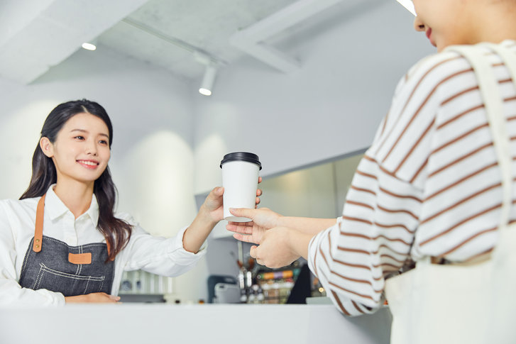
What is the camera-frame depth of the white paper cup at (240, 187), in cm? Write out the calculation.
Edges: (240, 151), (240, 222)
Physical size across the line of sight ≈ 15.7 cm
Size in pixels = 222 − 151 = 71 px
Focal length ≈ 470 px
Depth = focal length × physical size ÷ size in pixels = 470 × 15.7 ÷ 71 = 103.9 cm
